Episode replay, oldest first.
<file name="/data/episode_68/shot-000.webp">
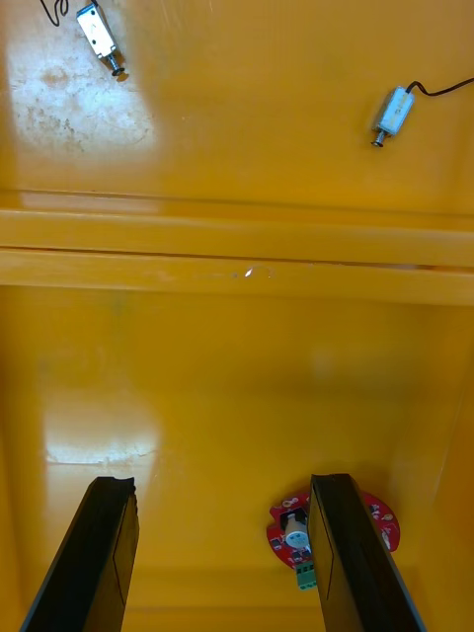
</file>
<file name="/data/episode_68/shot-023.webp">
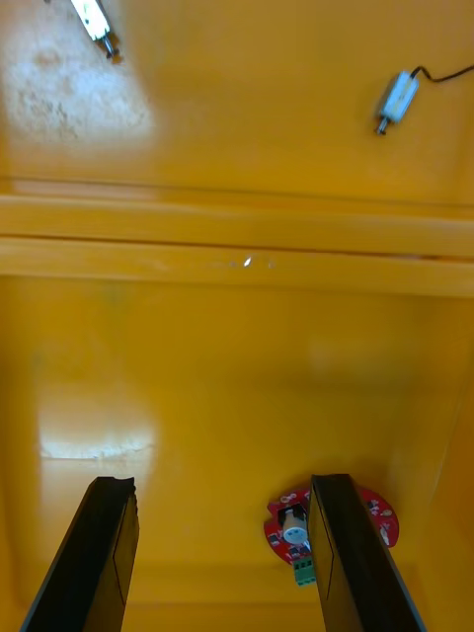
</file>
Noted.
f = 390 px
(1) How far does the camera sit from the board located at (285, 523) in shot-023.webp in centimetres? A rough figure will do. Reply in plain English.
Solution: About 26 centimetres.
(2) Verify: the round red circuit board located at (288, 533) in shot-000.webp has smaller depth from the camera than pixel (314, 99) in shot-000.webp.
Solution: nope
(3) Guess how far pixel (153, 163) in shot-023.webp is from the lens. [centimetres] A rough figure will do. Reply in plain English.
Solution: 20 centimetres from the camera.
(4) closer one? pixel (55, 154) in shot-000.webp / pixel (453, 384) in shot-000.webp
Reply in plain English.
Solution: That would be pixel (55, 154) in shot-000.webp.
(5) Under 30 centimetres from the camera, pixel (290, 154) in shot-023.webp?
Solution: yep
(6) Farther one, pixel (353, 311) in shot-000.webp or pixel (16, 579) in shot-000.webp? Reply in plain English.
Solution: Pixel (16, 579) in shot-000.webp is the farther one.
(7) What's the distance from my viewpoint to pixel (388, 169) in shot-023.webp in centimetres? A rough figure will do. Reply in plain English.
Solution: Its depth is about 21 centimetres.
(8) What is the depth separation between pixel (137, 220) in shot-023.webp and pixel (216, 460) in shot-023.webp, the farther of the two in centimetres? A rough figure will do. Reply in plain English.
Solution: 11 centimetres.
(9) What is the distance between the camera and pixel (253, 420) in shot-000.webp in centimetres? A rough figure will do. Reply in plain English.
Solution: Roughly 25 centimetres.
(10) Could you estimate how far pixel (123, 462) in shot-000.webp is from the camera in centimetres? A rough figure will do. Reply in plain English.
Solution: Close to 26 centimetres.
